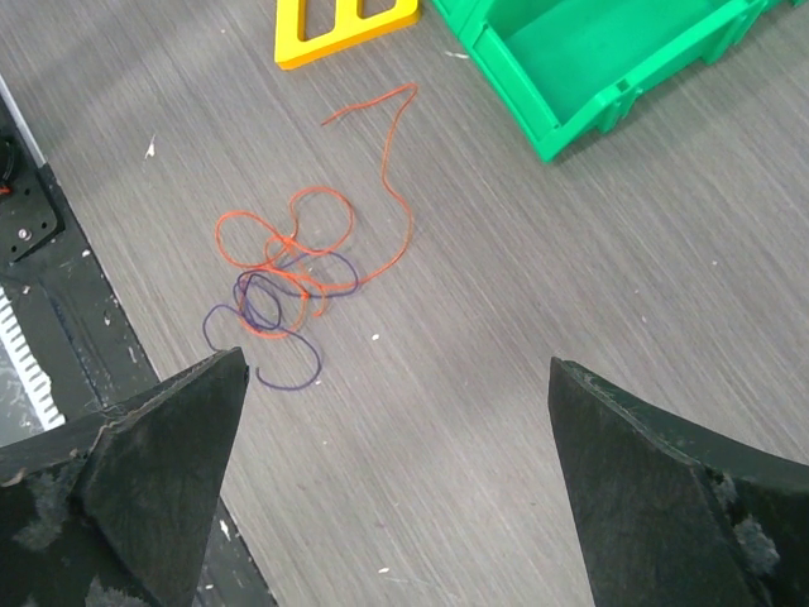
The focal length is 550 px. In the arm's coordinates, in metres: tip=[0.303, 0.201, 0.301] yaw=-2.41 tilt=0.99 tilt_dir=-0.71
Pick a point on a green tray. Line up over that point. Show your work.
Green tray: at (570, 56)
Going straight down, the gripper lands at: (473, 362)
Error right in the image ≈ 0.079 m
Error up in the image ≈ 0.239 m
Image right, in the arm's axes = (cos(yaw), sin(yaw)) = (cos(-2.41), sin(-2.41)) = (-0.744, -0.668)
Image up, in the arm's axes = (-sin(yaw), cos(yaw)) = (0.668, -0.744)
Move = error right · image right + error up · image up = 0.079 · (-0.744, -0.668) + 0.239 · (0.668, -0.744) = (0.101, -0.231) m
Target = tip + move = (0.303, 0.201) + (0.101, -0.231) = (0.404, -0.030) m
Length of the move = √(0.101² + (-0.231)²) = 0.252 m
Already lined up (within 0.02 m)? 0.252 ≥ 0.02, so no
